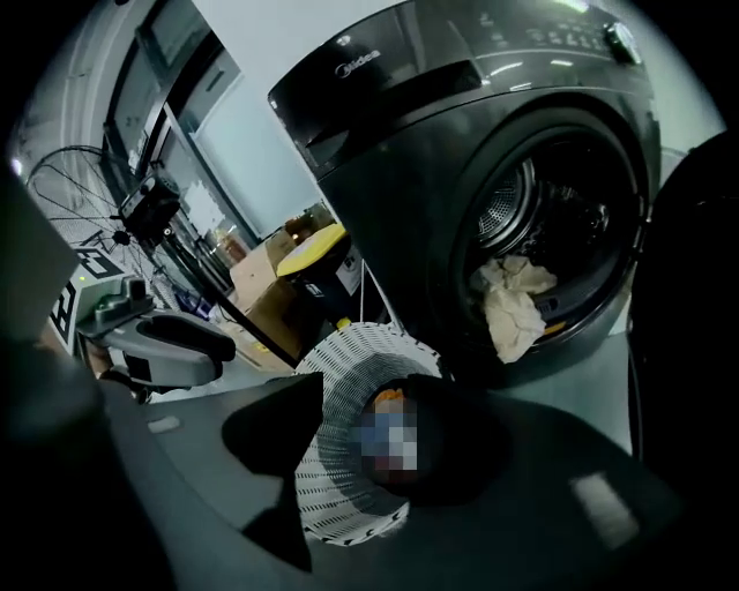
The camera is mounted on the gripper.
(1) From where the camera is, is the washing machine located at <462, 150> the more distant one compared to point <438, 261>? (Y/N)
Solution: N
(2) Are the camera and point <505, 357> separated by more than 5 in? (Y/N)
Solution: Y
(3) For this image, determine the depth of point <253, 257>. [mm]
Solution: It's 1024 mm away.
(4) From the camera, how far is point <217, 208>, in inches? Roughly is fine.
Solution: It's roughly 49 in from the lens.
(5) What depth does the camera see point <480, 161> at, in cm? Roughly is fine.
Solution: Around 13 cm.
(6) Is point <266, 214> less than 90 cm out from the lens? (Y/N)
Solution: N
